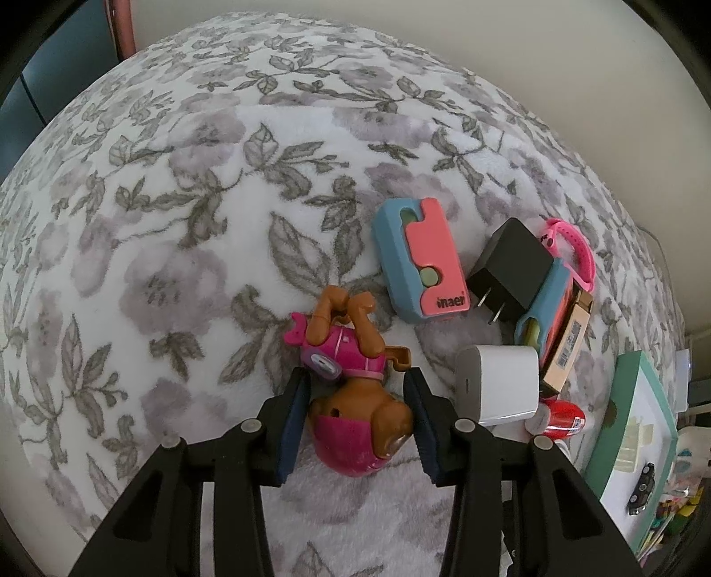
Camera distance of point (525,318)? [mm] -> 133 millimeters
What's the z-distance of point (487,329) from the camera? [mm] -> 155 millimeters
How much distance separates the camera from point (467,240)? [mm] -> 171 millimeters
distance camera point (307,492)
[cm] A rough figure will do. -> 11 centimeters
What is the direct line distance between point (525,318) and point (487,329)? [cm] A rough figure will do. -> 3 centimeters
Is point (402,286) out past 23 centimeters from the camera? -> no
